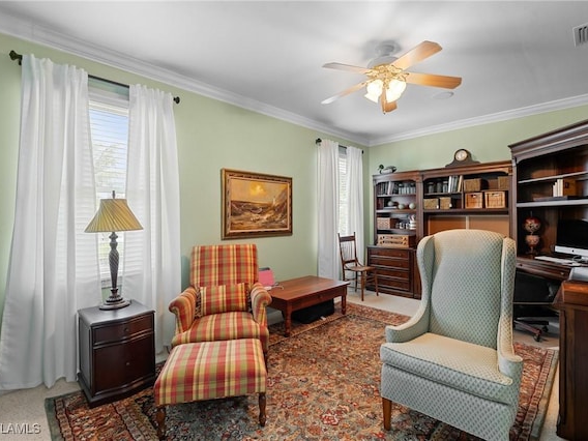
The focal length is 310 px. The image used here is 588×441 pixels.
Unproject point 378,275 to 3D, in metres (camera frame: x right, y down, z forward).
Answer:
(1.41, 0.92, 5.17)

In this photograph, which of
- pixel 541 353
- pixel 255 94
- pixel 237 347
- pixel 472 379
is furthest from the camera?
pixel 255 94

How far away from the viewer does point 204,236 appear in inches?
133

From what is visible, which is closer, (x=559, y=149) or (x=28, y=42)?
(x=28, y=42)

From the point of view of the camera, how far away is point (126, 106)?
282 cm

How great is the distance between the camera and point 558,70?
2.98 m

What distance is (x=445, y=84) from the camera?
2.40m

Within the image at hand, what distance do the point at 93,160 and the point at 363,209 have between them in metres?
4.16

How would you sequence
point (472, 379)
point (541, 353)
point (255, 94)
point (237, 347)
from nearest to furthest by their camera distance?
point (472, 379), point (237, 347), point (541, 353), point (255, 94)

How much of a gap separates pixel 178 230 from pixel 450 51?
292 cm

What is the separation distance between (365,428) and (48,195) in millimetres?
2719

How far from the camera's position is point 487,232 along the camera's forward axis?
6.67ft

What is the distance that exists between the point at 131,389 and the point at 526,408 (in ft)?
8.81

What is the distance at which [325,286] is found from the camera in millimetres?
3737

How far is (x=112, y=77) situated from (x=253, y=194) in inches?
69.6

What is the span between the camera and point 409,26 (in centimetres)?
226

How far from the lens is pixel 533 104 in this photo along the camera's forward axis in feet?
12.6

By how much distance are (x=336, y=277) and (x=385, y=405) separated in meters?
2.97

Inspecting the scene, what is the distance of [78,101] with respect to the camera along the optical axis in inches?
98.4

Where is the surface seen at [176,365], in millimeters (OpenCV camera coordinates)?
(-690, 855, 1849)

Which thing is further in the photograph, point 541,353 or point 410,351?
point 541,353

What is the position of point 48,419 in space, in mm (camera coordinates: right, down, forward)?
(-1543, 1251, 1992)

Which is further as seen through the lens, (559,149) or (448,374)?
(559,149)
